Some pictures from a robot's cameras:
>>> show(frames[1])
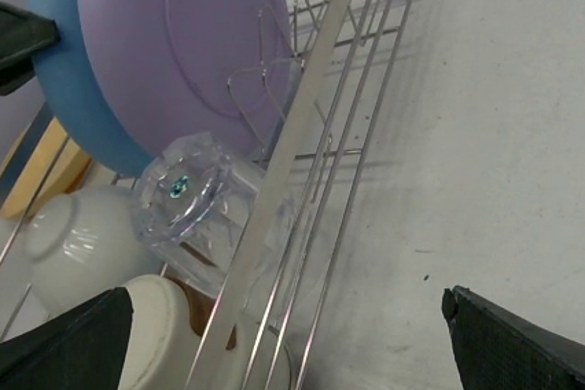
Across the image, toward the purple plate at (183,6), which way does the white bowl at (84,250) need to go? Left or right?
Right.
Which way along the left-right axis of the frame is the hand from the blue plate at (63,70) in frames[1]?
Right.
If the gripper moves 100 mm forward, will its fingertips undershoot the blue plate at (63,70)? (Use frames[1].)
Yes.
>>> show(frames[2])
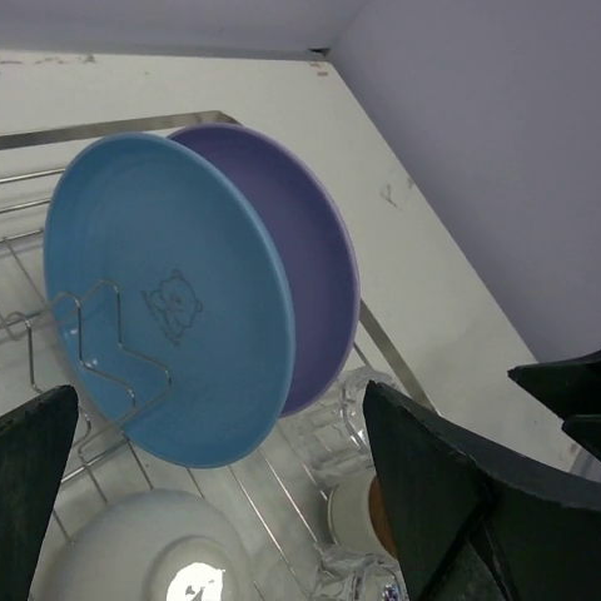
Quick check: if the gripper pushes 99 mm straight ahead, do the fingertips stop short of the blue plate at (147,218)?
Yes.
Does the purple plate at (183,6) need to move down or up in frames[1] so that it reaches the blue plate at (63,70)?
Down.
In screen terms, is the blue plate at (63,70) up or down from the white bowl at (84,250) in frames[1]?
Up.
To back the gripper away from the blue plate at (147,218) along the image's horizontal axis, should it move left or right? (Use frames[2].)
Right.
